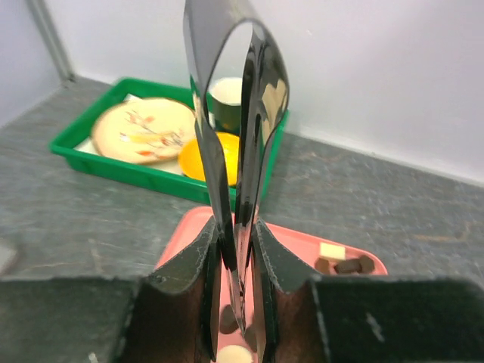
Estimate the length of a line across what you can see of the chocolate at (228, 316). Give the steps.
Real size ≈ 3.2 cm
Endpoints: (228, 305), (228, 333)
Size in pixels = 333 − 305 = 28 px
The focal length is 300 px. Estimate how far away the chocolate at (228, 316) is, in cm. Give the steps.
Depth = focal length × real size ÷ size in pixels = 300 × 3.2 ÷ 28 = 34.3 cm
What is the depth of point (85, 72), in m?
0.772
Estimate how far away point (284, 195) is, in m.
0.512
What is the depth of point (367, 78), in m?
0.524
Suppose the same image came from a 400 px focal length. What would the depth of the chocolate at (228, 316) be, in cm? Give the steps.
Depth = focal length × real size ÷ size in pixels = 400 × 3.2 ÷ 28 = 45.7 cm
